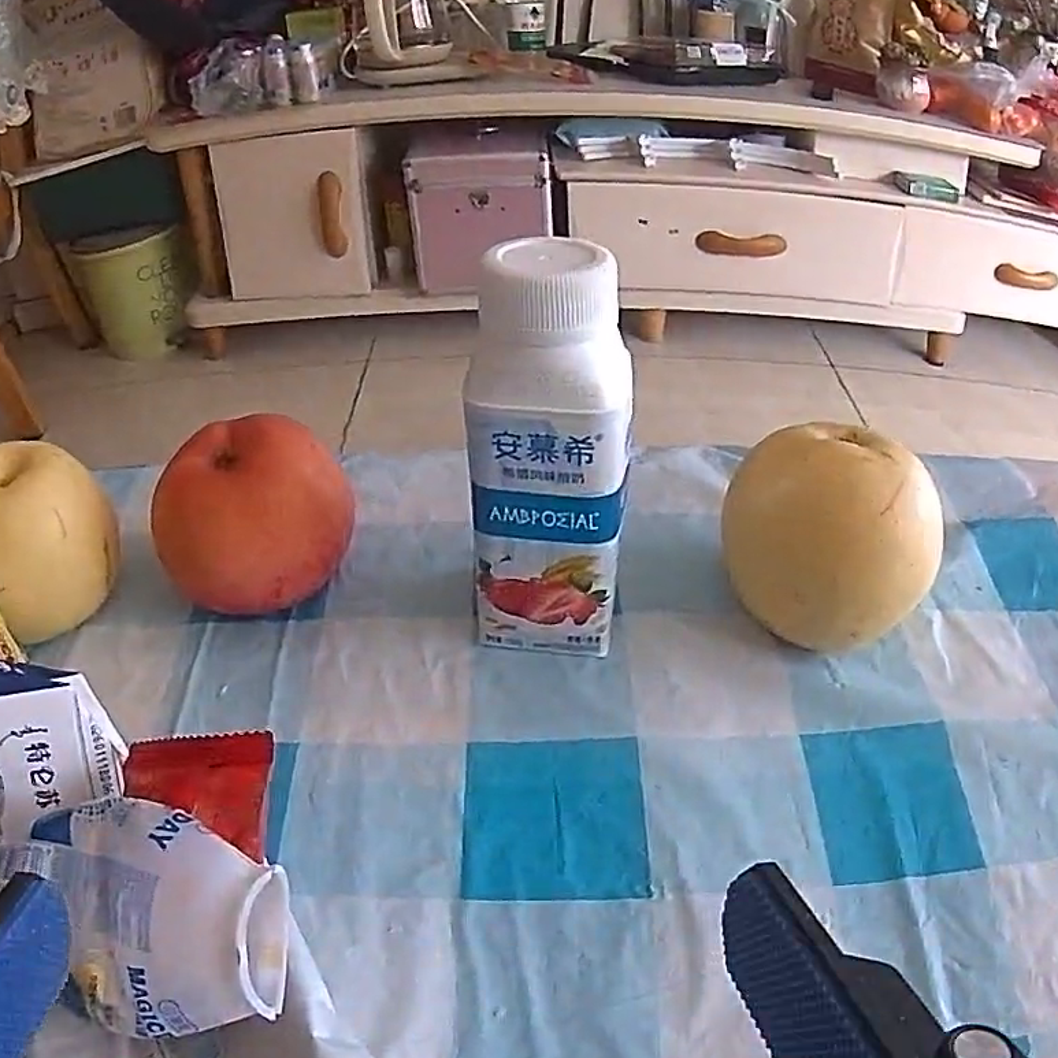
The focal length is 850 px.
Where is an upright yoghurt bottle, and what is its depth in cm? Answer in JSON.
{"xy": [546, 455], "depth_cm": 23.6}
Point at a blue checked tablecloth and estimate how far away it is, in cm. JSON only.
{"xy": [1013, 862], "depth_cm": 21.1}
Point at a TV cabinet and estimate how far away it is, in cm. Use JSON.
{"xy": [672, 195], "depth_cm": 110.2}
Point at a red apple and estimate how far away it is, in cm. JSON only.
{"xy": [253, 513], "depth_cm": 28.9}
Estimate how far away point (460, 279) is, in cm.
123.4
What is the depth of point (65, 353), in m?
1.588
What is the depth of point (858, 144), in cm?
101.2
